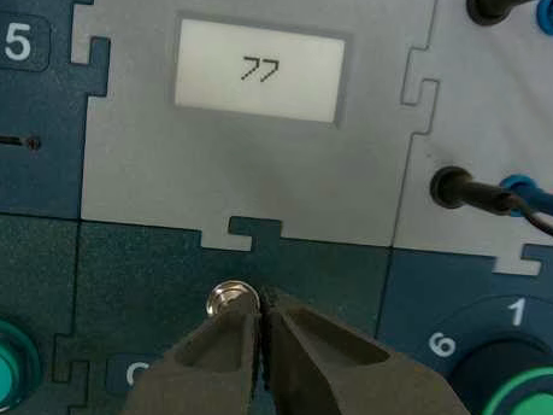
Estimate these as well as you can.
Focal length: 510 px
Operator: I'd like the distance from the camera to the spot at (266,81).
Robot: Roughly 15.4 cm.
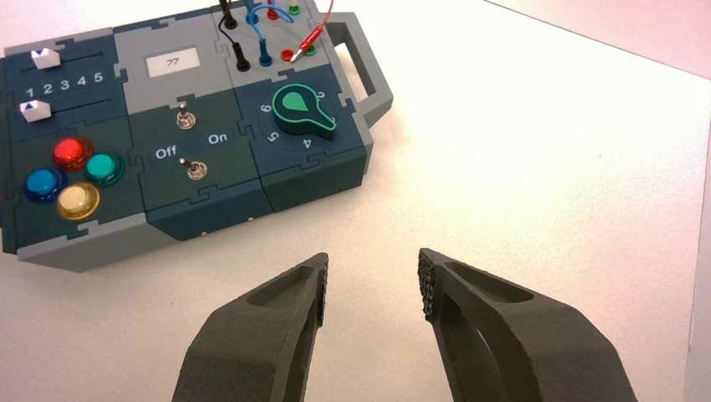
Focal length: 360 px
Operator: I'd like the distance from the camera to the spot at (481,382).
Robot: Roughly 10.2 cm.
